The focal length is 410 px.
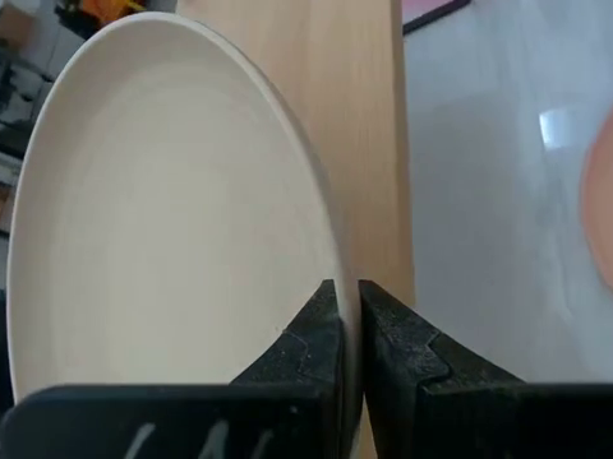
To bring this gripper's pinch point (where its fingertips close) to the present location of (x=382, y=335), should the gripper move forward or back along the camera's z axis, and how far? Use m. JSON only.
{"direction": "back", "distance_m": 0.033}

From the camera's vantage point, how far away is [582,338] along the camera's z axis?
0.23 meters

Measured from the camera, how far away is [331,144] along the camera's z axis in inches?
7.44

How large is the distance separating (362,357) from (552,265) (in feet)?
0.68

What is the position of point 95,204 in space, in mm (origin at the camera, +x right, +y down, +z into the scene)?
(-102, -12, 201)

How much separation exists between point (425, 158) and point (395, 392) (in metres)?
0.28

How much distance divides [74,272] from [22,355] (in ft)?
0.16

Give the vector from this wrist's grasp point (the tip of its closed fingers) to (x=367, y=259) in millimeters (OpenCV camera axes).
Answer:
(12, -9, 51)

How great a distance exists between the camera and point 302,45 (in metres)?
0.22

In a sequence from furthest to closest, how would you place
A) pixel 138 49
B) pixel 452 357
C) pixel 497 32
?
pixel 497 32 > pixel 138 49 > pixel 452 357

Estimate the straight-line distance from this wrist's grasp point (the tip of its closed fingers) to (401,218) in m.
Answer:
0.06

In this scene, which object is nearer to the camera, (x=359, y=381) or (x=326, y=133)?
(x=359, y=381)

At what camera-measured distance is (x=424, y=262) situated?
30.1 centimetres

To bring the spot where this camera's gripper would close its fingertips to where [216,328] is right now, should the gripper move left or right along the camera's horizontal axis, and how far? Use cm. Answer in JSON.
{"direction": "left", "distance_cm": 4.8}

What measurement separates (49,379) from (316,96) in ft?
0.62

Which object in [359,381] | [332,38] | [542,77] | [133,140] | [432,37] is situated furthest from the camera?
[432,37]

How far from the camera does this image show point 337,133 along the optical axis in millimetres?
188

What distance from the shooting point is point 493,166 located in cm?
28.9

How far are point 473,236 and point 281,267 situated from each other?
0.626 feet

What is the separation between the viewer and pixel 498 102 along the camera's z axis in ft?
0.99

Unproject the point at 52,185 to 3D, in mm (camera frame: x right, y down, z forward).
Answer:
(-126, -22, 206)

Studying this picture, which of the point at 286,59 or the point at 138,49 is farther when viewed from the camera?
the point at 286,59

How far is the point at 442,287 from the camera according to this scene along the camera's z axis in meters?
0.29

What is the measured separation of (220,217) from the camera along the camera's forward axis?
159 mm

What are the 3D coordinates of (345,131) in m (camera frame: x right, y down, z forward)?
(0.017, -0.044, 0.185)

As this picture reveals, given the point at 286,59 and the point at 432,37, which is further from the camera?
the point at 432,37

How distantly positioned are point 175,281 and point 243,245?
1.79 inches
